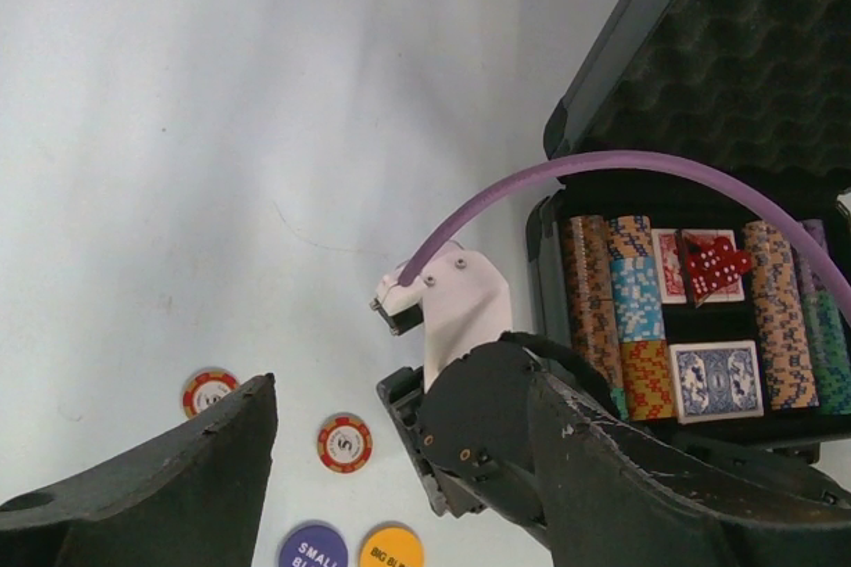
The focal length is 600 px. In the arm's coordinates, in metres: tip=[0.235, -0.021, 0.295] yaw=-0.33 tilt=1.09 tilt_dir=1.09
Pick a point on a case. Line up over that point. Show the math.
Case: pixel (783, 81)
Going straight down, the gripper lands at: (293, 415)
Offset right in the picture ≈ 0.323 m
Offset up in the picture ≈ 0.232 m
Picture right, in the arm's axes = (cos(yaw), sin(yaw)) = (cos(-0.33), sin(-0.33)) = (0.946, -0.324)
Picture up, in the arm's axes = (-sin(yaw), cos(yaw)) = (0.324, 0.946)
Move = offset right × picture right + offset up × picture up = 0.323 × (0.946, -0.324) + 0.232 × (0.324, 0.946) = (0.381, 0.115) m
New position = tip + move = (0.235, -0.021) + (0.381, 0.115) = (0.616, 0.094) m
Distance to move = √(0.381² + 0.115²) = 0.398 m
Lined up to begin with (within 0.02 m)? 0.398 ≥ 0.02, so no
